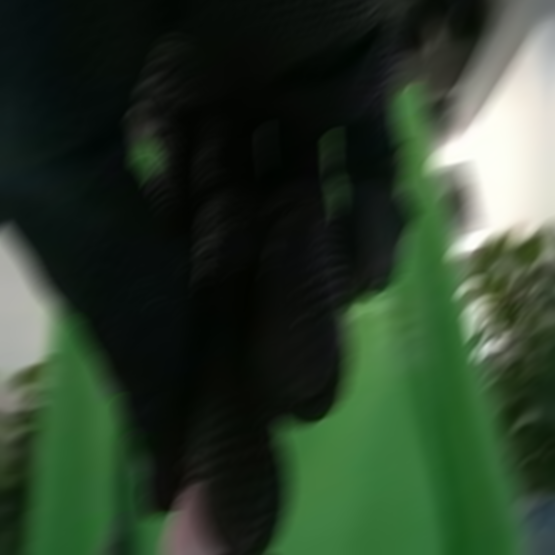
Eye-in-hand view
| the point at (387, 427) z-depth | 117 cm |
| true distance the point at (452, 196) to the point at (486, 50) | 88 cm |
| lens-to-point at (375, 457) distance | 115 cm |
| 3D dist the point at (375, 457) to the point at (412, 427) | 17 cm |
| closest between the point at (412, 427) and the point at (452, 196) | the point at (412, 427) |
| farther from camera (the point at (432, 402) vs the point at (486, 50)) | the point at (486, 50) |
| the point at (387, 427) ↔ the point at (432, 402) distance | 21 cm |
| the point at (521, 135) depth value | 267 cm |
